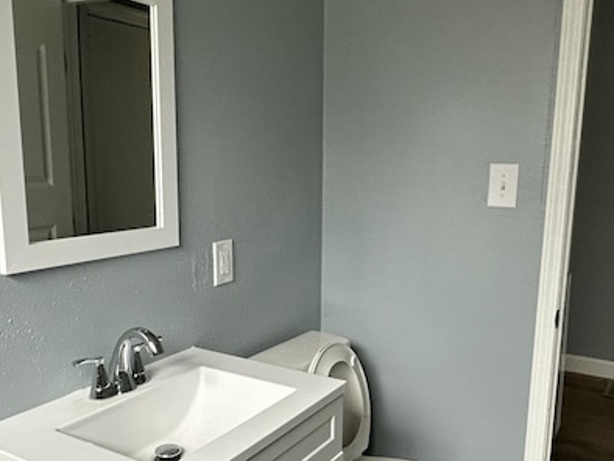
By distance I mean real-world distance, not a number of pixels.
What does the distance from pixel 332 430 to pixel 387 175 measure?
0.95 m

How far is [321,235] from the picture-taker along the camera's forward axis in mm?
2289

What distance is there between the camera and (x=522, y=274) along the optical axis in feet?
6.30

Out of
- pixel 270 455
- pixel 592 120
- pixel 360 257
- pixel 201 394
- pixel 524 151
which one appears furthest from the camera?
pixel 592 120

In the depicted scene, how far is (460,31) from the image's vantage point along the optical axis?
1964mm

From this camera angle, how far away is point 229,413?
152 cm

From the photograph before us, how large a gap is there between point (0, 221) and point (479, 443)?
159cm

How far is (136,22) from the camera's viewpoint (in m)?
1.52

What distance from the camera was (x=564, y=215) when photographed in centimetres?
184

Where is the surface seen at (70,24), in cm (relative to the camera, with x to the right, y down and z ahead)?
(-49, -43, 139)

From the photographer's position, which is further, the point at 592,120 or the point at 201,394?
the point at 592,120

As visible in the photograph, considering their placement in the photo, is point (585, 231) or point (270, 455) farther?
point (585, 231)

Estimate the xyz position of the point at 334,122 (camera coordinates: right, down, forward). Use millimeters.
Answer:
(97, -371, 2225)

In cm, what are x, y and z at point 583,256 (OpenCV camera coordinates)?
(175, 16, 391)

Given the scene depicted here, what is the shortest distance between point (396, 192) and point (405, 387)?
68cm

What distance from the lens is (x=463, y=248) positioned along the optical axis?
202cm

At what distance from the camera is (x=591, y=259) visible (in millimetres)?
3891

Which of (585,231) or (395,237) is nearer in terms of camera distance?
(395,237)

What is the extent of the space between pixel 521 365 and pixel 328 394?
0.82m

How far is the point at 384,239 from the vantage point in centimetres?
216

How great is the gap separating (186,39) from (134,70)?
19 centimetres

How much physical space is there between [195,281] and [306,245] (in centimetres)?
56

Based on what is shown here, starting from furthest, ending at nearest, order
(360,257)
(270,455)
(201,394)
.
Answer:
(360,257)
(201,394)
(270,455)
